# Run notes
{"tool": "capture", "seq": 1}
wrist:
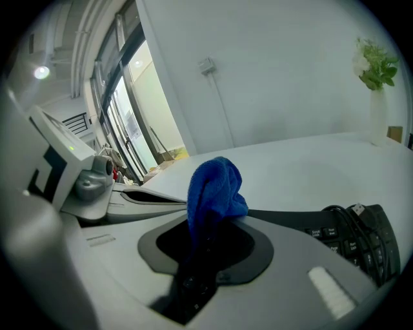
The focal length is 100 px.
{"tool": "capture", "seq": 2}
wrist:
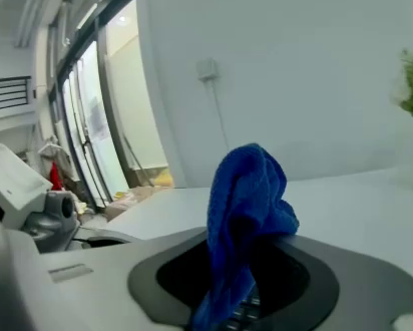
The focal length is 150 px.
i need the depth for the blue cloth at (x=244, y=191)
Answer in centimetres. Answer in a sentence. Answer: The photo places the blue cloth at (x=244, y=191) at a depth of 8.0 cm.
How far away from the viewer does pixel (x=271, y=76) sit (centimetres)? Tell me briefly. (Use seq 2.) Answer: The distance from the camera to pixel (x=271, y=76) is 49.6 cm.
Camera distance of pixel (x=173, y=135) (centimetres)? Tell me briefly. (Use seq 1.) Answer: Pixel (x=173, y=135) appears at a camera distance of 121.1 cm.
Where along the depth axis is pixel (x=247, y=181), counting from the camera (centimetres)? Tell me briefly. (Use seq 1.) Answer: The depth of pixel (x=247, y=181) is 21.7 cm.
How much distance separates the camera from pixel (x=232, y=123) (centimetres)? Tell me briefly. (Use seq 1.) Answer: Pixel (x=232, y=123) sits 55.1 cm from the camera.
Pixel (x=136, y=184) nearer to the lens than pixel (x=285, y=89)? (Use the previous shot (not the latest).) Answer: No.
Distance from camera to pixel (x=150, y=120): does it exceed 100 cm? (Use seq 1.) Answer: Yes.
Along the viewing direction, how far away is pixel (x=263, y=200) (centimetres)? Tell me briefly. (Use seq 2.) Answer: From the lens, pixel (x=263, y=200) is about 7.9 cm away.
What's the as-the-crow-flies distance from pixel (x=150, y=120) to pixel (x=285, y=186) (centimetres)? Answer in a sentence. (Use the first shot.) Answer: The vector from pixel (x=150, y=120) to pixel (x=285, y=186) has a length of 163.7 cm.
